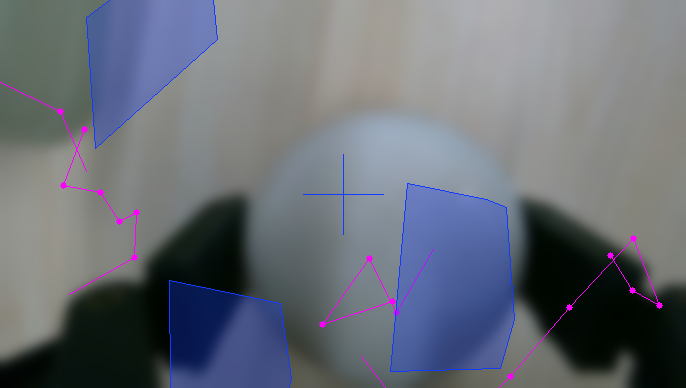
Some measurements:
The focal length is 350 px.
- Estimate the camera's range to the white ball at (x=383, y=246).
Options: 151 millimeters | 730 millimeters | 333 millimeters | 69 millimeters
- 69 millimeters
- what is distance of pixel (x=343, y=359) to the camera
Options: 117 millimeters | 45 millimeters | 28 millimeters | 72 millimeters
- 72 millimeters
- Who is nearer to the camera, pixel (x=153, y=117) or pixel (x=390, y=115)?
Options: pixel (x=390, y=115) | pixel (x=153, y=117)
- pixel (x=390, y=115)
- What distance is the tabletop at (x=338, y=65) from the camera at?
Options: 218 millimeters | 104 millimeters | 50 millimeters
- 104 millimeters
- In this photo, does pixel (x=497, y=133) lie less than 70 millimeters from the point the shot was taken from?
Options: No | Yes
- No
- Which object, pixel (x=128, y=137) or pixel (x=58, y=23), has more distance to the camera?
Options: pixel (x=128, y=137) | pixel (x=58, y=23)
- pixel (x=128, y=137)
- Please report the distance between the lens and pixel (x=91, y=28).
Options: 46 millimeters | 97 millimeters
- 97 millimeters
